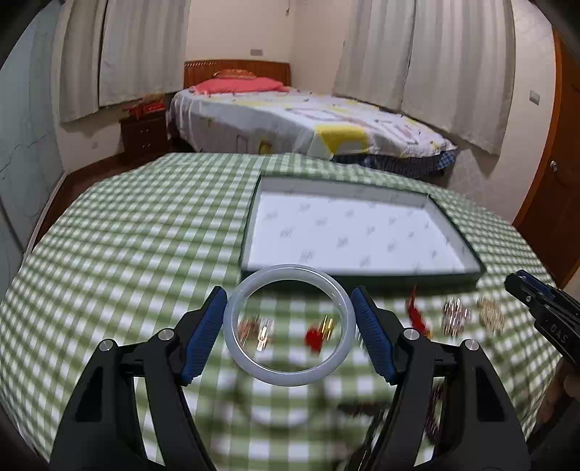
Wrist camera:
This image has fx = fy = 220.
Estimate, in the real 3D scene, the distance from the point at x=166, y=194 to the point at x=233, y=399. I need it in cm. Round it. It comes to 35 cm.
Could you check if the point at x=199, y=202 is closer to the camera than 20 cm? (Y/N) N
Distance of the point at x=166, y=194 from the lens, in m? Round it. Depth: 0.36 m.
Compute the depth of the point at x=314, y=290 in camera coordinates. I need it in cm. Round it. The camera is 23 cm from the point at x=314, y=290.
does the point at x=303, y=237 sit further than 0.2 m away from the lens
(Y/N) Y
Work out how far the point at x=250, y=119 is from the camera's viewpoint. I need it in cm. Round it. Depth: 77 cm.
